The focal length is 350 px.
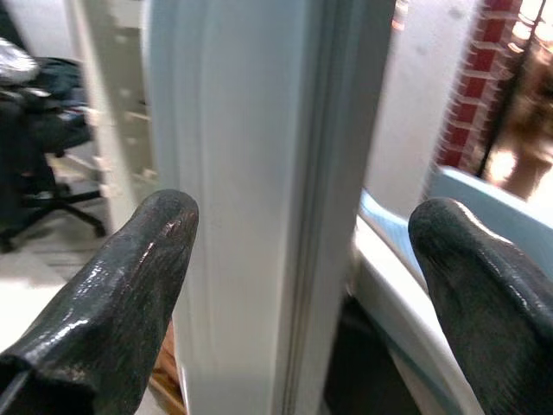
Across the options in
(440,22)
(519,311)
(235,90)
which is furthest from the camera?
(440,22)

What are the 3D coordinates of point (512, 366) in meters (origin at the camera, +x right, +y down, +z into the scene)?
(0.043, 0.029, 0.062)

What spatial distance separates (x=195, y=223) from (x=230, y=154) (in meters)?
0.06

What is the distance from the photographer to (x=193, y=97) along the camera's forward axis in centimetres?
15.1

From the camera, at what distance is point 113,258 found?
0.213 ft

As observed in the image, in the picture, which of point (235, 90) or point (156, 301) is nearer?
point (156, 301)

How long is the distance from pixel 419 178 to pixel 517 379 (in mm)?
867

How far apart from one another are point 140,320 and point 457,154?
34.08 inches

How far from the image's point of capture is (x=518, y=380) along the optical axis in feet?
0.20

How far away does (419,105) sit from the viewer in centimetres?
80.1

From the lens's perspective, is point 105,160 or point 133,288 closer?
point 133,288

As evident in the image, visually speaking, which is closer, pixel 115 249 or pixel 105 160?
pixel 115 249

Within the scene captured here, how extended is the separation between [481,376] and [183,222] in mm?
74

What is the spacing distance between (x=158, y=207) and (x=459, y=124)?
0.83m

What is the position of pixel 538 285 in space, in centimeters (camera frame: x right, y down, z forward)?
(4.8, 1.5, 6.2)

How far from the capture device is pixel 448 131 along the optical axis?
785 millimetres

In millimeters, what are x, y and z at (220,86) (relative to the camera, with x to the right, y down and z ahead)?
(-22, -48, 144)

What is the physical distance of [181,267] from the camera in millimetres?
87

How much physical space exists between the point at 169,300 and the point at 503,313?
6.8 centimetres

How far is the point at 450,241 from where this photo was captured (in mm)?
82

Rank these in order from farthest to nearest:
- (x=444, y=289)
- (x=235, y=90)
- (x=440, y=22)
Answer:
(x=440, y=22) → (x=235, y=90) → (x=444, y=289)

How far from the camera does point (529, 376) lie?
59 mm

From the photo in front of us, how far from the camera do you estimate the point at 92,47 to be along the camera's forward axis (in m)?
0.77
